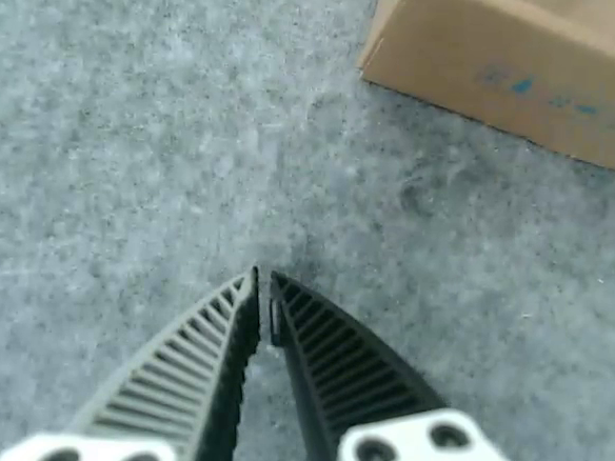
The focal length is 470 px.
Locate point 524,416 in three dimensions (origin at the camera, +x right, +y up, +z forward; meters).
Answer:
(0.067, -0.057, 0.145)

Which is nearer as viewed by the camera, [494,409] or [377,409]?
[377,409]

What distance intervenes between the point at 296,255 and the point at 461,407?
0.222ft

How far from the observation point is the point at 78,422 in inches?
3.23

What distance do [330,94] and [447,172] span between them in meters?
0.046

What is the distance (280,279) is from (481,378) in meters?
0.071

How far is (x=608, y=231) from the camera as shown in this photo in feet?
0.523

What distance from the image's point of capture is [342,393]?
0.295ft

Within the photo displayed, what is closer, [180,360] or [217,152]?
[180,360]

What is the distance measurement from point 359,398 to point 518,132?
10.8cm

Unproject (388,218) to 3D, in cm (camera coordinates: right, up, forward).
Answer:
(2.6, 0.4, 15.0)

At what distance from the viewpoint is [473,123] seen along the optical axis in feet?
0.523

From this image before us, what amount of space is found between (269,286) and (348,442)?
0.072 metres

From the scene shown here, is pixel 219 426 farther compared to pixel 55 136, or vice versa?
pixel 55 136

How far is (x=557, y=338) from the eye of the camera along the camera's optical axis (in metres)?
0.151

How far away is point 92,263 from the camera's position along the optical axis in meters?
0.136

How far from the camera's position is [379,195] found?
0.151 meters

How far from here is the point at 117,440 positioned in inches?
2.89

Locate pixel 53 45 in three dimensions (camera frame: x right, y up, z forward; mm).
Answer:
(-78, 57, 147)

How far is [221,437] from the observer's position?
8.8 cm

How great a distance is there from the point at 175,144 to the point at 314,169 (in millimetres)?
43
